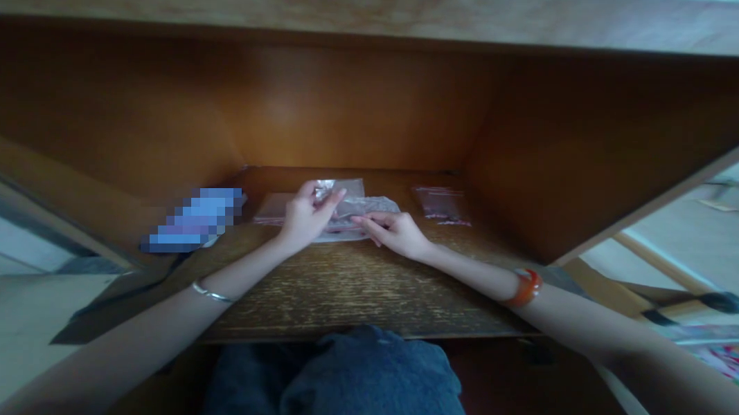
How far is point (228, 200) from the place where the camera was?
1.253ft

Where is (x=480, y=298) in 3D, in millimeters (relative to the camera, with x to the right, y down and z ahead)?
(139, 151, 295)

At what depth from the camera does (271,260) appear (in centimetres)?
27.3

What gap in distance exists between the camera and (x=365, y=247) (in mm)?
353

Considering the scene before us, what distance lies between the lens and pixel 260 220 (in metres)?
0.373

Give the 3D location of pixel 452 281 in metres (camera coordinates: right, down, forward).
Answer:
(0.112, 0.131, 0.315)

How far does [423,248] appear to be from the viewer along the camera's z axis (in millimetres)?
295

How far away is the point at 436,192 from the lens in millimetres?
454

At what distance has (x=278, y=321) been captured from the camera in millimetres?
256

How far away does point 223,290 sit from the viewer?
242 mm

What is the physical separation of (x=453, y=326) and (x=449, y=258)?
9.5 centimetres

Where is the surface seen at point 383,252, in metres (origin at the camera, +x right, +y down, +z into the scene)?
(0.021, 0.090, 0.349)

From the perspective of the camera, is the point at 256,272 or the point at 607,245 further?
the point at 607,245

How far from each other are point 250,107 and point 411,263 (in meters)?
0.530

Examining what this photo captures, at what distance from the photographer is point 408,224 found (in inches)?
11.81

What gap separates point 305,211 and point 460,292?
24.4 centimetres

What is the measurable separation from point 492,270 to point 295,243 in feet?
0.802

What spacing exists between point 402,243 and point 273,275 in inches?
7.16

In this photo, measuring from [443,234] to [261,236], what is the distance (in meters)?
0.301
